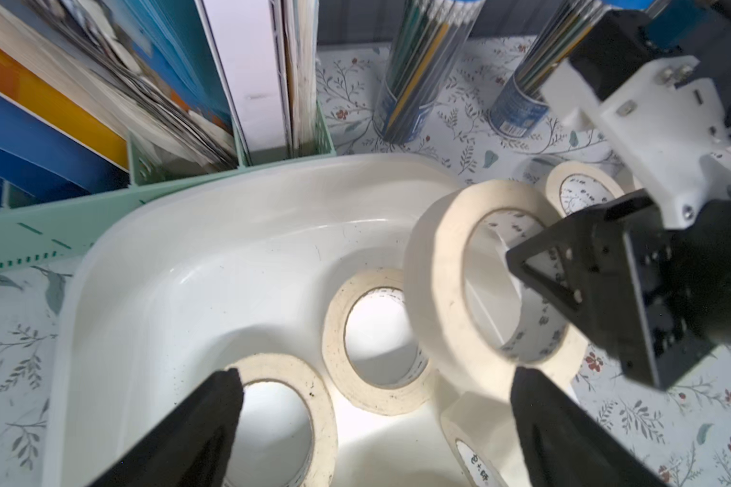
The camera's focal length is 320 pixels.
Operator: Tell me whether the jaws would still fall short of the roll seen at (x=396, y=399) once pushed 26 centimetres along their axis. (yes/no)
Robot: no
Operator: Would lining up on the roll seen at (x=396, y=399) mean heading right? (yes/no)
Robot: yes
